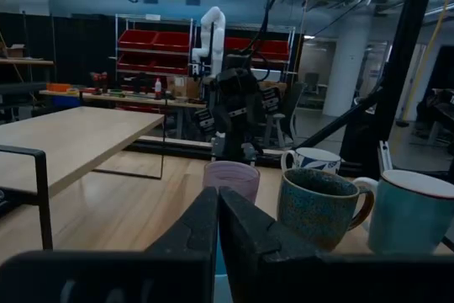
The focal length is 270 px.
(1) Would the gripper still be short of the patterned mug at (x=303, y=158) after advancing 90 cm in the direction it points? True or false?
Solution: False.
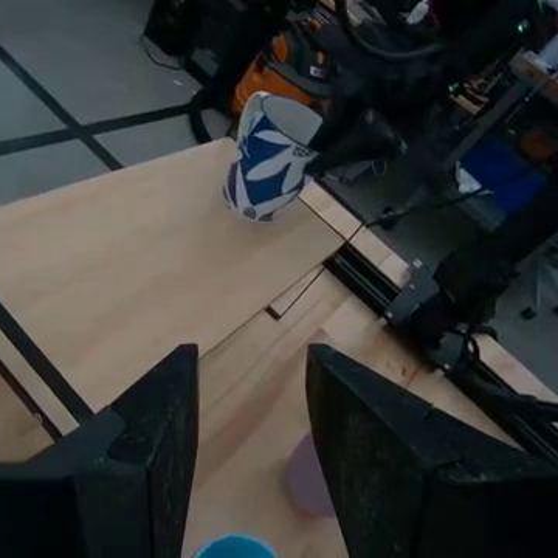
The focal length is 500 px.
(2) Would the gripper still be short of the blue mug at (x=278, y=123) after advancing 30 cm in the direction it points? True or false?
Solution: True.
